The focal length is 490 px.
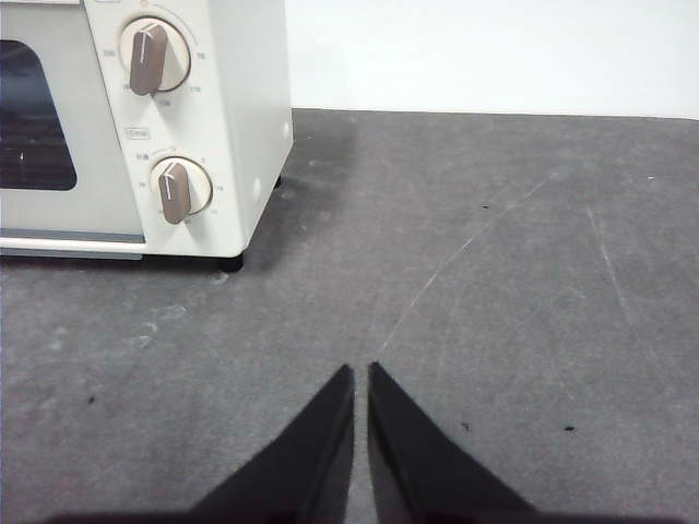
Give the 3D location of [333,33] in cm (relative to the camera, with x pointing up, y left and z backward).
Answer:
(29.4, 3.2, -63.9)

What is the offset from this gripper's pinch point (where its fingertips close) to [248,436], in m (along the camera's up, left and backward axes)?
(-0.058, 0.056, -0.123)

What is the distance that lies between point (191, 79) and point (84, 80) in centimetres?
6.0

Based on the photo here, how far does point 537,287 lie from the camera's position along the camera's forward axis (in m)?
0.36

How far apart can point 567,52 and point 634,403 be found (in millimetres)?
512

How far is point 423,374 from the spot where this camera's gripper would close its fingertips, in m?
0.17

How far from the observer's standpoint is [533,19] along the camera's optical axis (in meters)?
0.61

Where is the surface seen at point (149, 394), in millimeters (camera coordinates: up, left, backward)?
(-72, 112, -266)

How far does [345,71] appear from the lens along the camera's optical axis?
665mm

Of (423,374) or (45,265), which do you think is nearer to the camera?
(423,374)

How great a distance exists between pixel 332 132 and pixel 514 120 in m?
0.25

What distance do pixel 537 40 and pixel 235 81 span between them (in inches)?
19.03

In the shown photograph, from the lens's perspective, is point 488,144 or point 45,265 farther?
point 488,144

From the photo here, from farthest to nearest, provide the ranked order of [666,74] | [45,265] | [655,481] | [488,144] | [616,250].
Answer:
[666,74], [488,144], [616,250], [45,265], [655,481]

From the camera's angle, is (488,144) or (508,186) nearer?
(508,186)

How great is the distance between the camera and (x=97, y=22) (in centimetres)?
24.9

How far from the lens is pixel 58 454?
23.4 cm

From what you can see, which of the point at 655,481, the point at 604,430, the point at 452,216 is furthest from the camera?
the point at 452,216

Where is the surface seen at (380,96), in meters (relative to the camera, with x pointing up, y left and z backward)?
(0.227, -0.031, -0.681)

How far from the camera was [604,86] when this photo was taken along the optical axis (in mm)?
651

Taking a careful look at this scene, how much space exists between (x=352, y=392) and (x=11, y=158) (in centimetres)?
29.8

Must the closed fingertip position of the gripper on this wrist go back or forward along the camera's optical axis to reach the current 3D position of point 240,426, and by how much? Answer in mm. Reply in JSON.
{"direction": "forward", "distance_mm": 127}

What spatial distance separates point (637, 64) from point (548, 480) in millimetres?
598

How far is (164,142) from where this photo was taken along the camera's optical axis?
0.28 metres

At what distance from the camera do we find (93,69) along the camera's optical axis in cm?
26.5

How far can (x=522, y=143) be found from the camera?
59.9cm

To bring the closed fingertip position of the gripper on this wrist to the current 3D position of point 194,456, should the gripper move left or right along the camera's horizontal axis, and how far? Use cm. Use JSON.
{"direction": "left", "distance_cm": 7.9}
